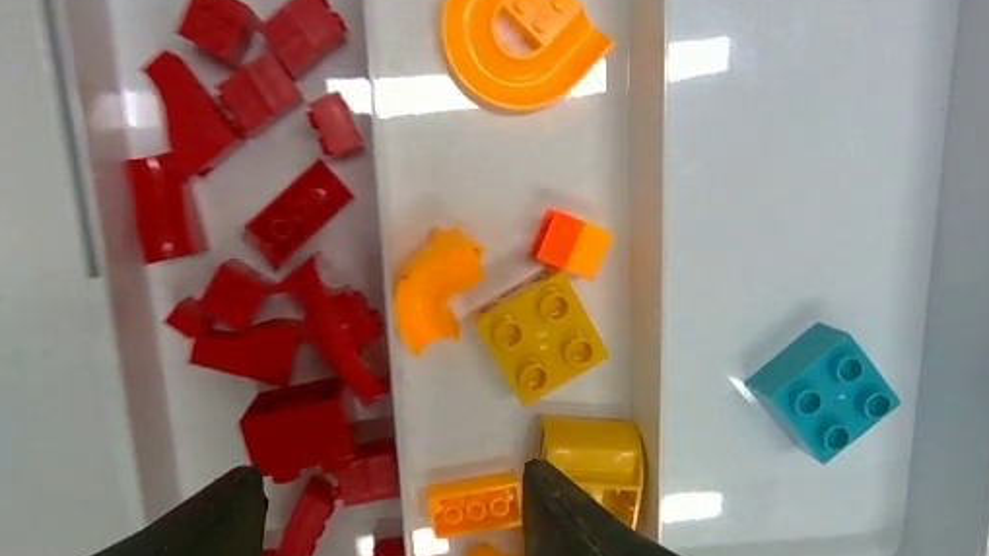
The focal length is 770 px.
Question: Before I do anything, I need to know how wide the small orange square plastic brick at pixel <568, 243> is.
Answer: Looks like 0.021 m.

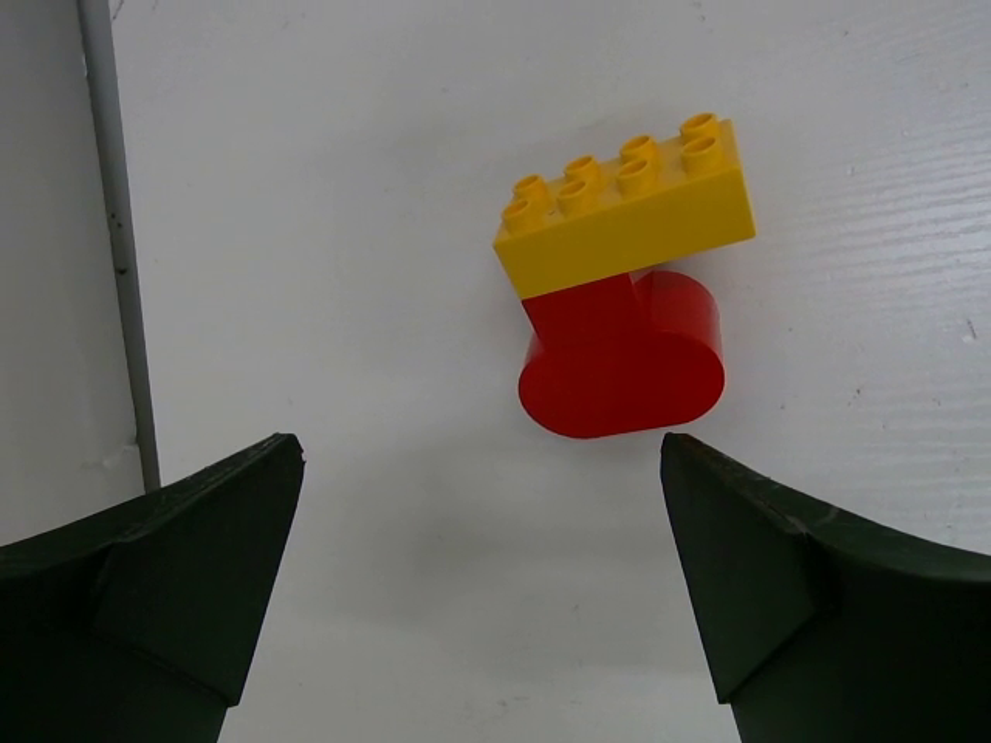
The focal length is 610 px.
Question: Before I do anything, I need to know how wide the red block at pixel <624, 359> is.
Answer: Looks like 0.058 m.

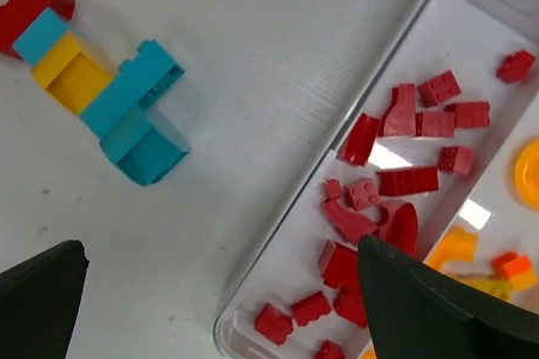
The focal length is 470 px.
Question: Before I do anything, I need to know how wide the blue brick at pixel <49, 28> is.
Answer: Looks like 0.019 m.

